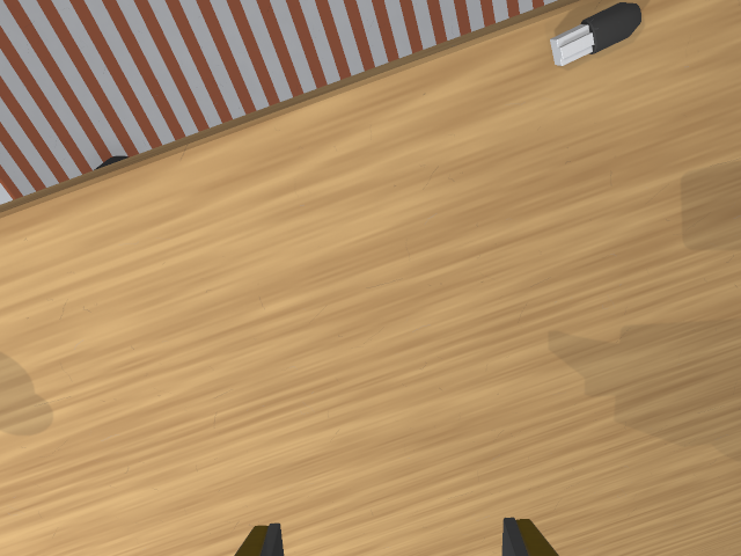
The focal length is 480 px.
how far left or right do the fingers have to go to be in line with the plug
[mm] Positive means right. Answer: +92
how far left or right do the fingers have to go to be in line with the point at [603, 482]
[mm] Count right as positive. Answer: +181
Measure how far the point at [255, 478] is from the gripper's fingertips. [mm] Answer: 269
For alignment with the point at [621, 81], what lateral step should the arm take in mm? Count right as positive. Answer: +116
